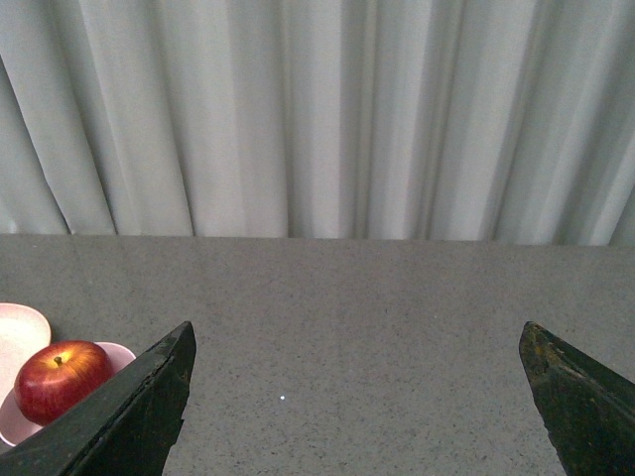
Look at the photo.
### pointing at the apple at (63, 381): required horizontal and vertical move
left 23.4 cm, then down 21.0 cm

### Tell me how to nudge the arm so it's aiming right at the bowl at (18, 427).
left 28.8 cm, then down 26.4 cm

### What's the remaining forward stroke to the apple at (63, 381)?
around 16.2 cm

